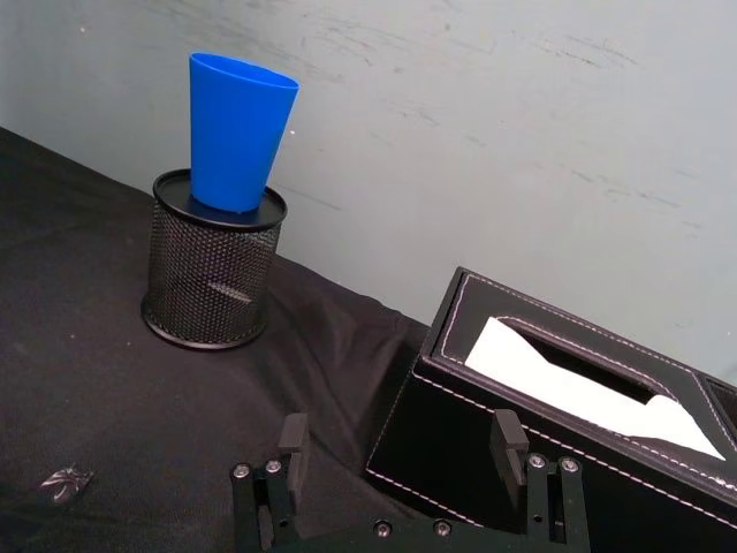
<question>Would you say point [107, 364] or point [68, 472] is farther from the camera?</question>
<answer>Point [107, 364].</answer>
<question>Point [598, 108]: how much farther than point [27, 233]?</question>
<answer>Roughly 8.4 inches.</answer>
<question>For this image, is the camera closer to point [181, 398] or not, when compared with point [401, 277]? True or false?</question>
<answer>True.</answer>
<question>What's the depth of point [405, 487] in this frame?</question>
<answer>Roughly 9.8 inches.</answer>
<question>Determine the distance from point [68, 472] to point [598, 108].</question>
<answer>Roughly 25.1 inches.</answer>
